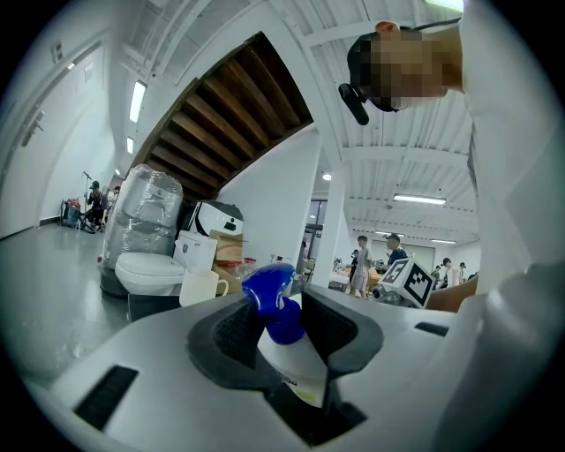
Compute the depth of pixel (342, 174) in camera coordinates. Use meters. Answer: About 2.2 m.
Which is nearest the camera out of pixel (364, 162) and pixel (252, 252)? Answer: Going with pixel (252, 252).
Tell me the distance from the viewpoint to pixel (286, 211). Use meters. Answer: Pixel (286, 211) sits about 1.5 m away.
What's the straight distance from pixel (342, 174) over to pixel (259, 141)? Use meters. Answer: The distance is about 1.5 m.
Pixel (224, 200) nearer to the lens than pixel (259, 141)? Answer: no
Pixel (247, 154) — depth? Use meters. Answer: It's roughly 1.8 m from the lens.
What is the distance between pixel (286, 211) and pixel (247, 154), measured point to point? Use meters. Answer: Looks like 1.1 m.
How far do you reckon pixel (252, 252) is from pixel (364, 162)? Use meters. Answer: That's roughly 2.5 m.
